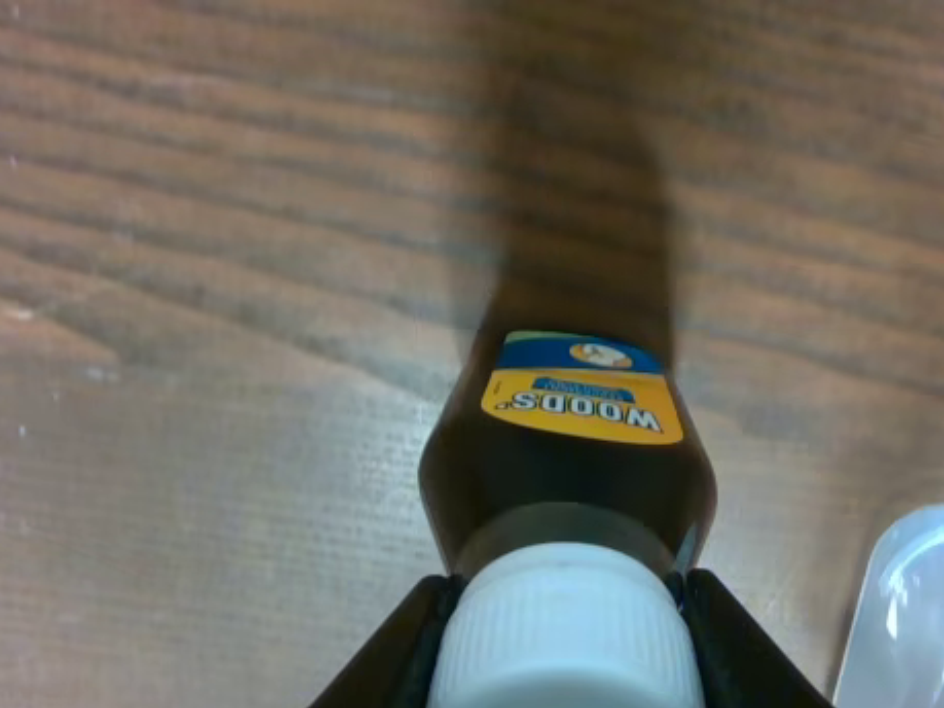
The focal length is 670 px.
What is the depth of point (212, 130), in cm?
15.4
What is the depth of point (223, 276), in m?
0.163
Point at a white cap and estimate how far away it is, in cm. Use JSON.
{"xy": [566, 665], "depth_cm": 6.7}
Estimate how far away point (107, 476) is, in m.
0.179
